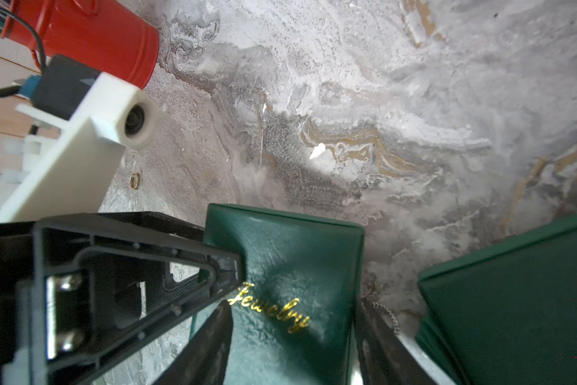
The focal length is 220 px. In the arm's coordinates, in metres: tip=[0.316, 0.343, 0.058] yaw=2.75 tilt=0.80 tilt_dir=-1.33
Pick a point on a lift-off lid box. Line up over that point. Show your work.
Lift-off lid box: at (292, 263)
Spot straight below the gripper: (297, 312)
Offset right in the image ≈ -0.002 m
Offset up in the image ≈ 0.020 m
Image right, in the arm's axes = (cos(yaw), sin(yaw)) = (cos(2.75), sin(2.75)) = (-0.924, 0.382)
Image up, in the arm's axes = (-sin(yaw), cos(yaw)) = (-0.382, -0.924)
Move = offset right * image right + offset up * image up = -0.002 * (-0.924, 0.382) + 0.020 * (-0.382, -0.924) = (-0.006, -0.019) m
Target = tip + move = (0.316, 0.343) + (-0.006, -0.019) = (0.310, 0.324) m
Distance to move = sqrt((-0.006)^2 + (-0.019)^2) = 0.01992 m
Lined up before moving (within 0.02 m)? 0.01992 < 0.02, so yes
